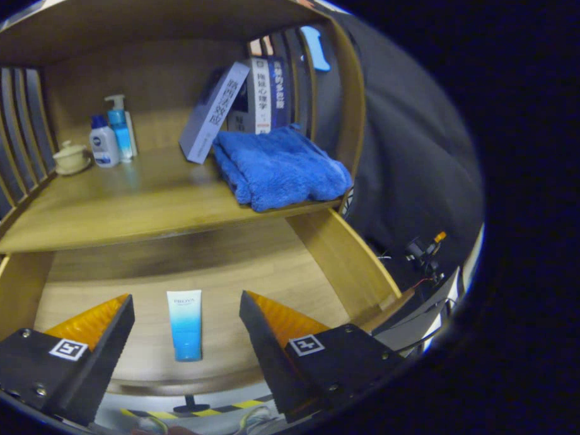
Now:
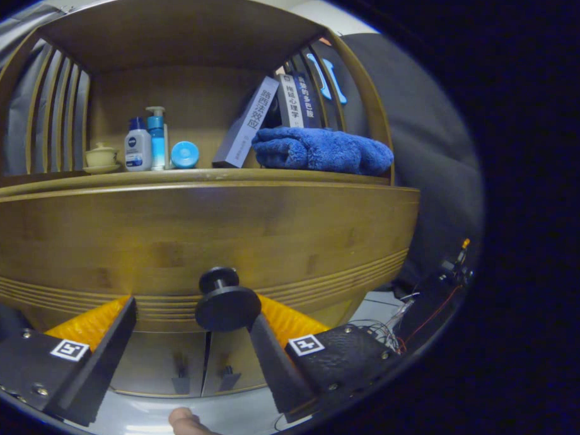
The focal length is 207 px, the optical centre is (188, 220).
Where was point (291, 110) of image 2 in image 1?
[259, 102]
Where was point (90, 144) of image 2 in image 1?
[56, 138]
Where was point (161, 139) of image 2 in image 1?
[125, 130]
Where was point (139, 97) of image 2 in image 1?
[95, 83]
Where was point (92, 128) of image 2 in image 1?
[54, 121]
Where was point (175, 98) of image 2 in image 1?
[135, 78]
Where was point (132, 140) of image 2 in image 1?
[96, 139]
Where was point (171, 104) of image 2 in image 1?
[131, 87]
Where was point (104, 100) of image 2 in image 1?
[60, 91]
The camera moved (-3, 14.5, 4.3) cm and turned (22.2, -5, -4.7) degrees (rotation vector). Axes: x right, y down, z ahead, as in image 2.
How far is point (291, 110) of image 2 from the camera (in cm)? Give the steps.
In image 1: (259, 102)
Lens distortion: too large to triangulate
Depth by eye ~ 31.6 cm
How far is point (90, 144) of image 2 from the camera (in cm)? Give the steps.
In image 1: (56, 138)
Lens distortion: too large to triangulate
Depth by eye ~ 46.8 cm
